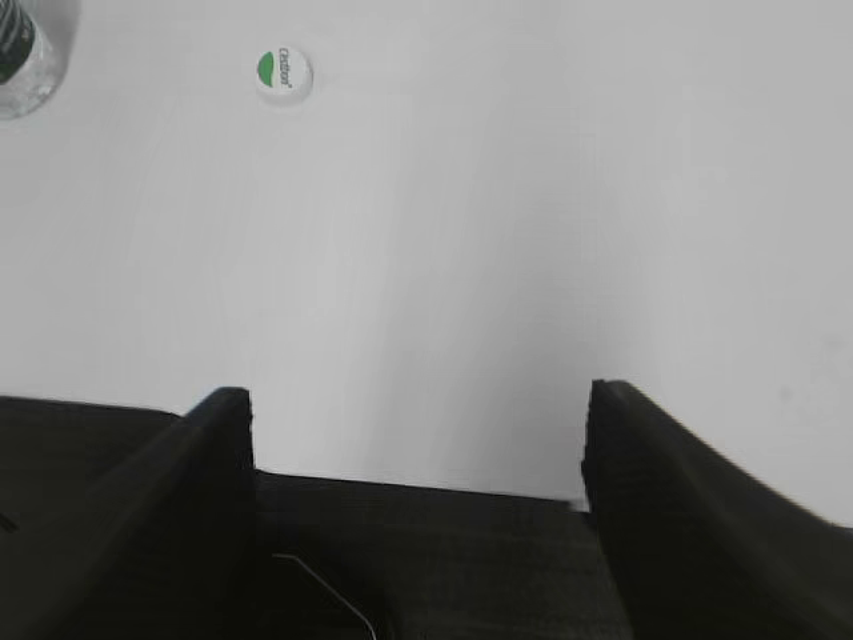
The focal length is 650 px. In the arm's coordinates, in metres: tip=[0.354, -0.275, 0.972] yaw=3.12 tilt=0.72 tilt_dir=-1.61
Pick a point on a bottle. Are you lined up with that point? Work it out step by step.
Bottle: at (31, 70)
Going straight down, the gripper lands at: (408, 471)
Offset right in the image ≈ -0.194 m
Offset up in the image ≈ 0.203 m
Image right, in the arm's axes = (cos(yaw), sin(yaw)) = (cos(3.12), sin(3.12)) = (-1.000, 0.022)
Image up, in the arm's axes = (-sin(yaw), cos(yaw)) = (-0.022, -1.000)
Move = offset right × image right + offset up × image up = -0.194 × (-1.000, 0.022) + 0.203 × (-0.022, -1.000) = (0.190, -0.207) m
New position = tip + move = (0.354, -0.275) + (0.190, -0.207) = (0.544, -0.482) m
Distance to move = √(0.190² + (-0.207)²) = 0.281 m
Lined up (within 0.02 m)? 0.281 ≥ 0.02, so no
